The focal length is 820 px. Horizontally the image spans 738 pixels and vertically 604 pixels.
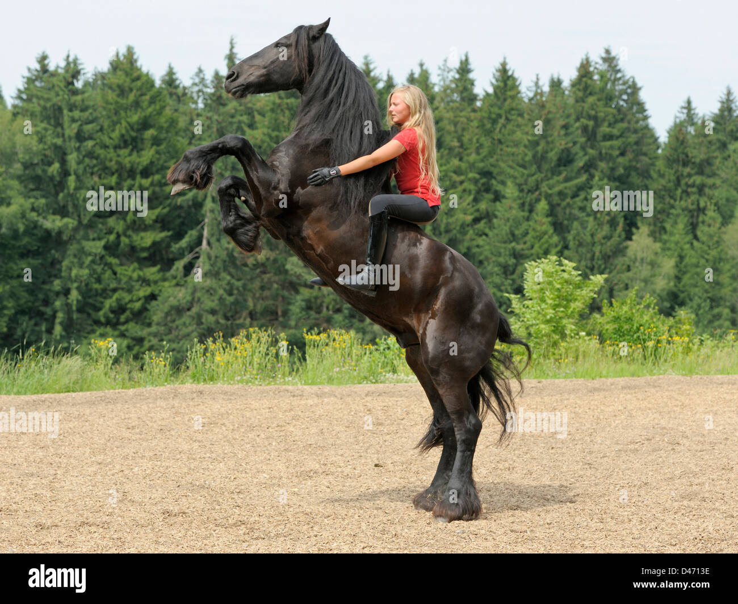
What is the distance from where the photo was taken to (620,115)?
173 ft

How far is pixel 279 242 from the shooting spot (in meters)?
38.9

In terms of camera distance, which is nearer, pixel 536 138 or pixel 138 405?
pixel 138 405

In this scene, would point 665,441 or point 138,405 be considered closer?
point 665,441

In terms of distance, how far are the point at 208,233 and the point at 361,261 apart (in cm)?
3569

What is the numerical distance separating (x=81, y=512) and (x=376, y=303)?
8.26ft

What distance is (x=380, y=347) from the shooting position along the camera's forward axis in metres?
14.5

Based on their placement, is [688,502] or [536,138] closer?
[688,502]

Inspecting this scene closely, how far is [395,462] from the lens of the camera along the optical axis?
306 inches

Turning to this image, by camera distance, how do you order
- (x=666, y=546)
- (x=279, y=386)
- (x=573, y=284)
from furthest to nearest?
(x=573, y=284) → (x=279, y=386) → (x=666, y=546)

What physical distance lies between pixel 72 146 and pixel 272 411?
122ft

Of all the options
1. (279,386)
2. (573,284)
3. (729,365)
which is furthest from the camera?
(573,284)

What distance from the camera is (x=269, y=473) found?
7203mm

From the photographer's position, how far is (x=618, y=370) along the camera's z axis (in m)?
13.8

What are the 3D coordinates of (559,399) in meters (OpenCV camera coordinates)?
(2.55, 1.30, 10.98)

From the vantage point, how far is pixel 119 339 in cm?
3928

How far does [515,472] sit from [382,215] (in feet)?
10.6

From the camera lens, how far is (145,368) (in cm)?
1343

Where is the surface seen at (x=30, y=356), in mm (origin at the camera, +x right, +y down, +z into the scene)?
(-5657, 915, 13688)

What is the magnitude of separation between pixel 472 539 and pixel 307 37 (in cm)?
340

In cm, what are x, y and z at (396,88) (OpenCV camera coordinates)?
(19, -145, 558)

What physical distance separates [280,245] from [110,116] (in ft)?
42.0

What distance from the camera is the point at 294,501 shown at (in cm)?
614
